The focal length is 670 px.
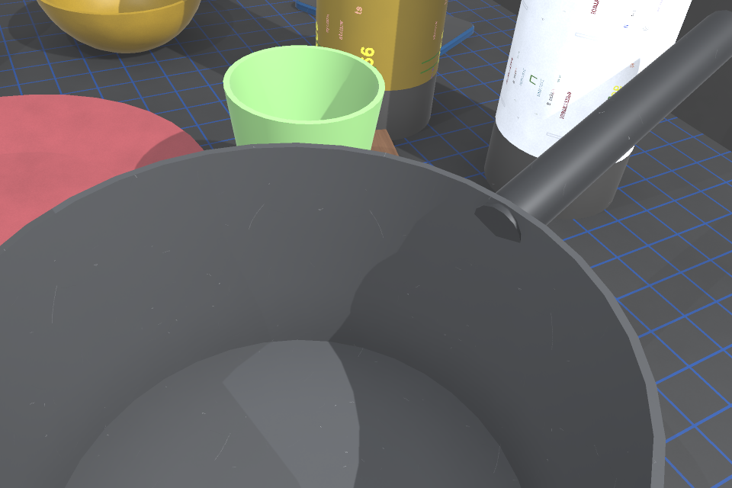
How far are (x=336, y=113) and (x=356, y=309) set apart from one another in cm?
12.3

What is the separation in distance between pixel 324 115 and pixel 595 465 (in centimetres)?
24.2

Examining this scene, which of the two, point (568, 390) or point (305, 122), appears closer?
point (568, 390)

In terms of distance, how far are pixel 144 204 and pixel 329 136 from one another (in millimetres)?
98

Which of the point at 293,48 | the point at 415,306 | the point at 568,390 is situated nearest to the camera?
the point at 568,390

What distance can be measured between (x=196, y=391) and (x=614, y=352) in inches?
7.30

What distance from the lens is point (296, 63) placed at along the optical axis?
0.37 m

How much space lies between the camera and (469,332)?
0.938 feet

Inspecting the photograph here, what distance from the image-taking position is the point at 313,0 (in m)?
0.64

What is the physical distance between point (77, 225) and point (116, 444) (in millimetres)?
104

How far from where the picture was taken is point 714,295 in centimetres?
38.1

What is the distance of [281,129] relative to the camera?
1.009 ft

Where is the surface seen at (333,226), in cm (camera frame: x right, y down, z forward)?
(-1.4, -0.8, 28.4)

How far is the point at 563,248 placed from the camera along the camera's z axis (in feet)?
0.74

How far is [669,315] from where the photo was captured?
1.203 feet

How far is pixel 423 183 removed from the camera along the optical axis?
25.9 cm

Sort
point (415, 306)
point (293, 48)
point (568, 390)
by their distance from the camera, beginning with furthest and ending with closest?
point (293, 48) > point (415, 306) > point (568, 390)

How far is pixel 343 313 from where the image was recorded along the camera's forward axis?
0.32 metres

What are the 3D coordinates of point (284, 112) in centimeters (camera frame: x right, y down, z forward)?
(-4.6, -7.4, 37.9)

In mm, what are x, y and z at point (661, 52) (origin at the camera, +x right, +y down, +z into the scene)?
(158, -102, 359)

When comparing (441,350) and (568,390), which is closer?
(568,390)

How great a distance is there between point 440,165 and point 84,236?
274 mm
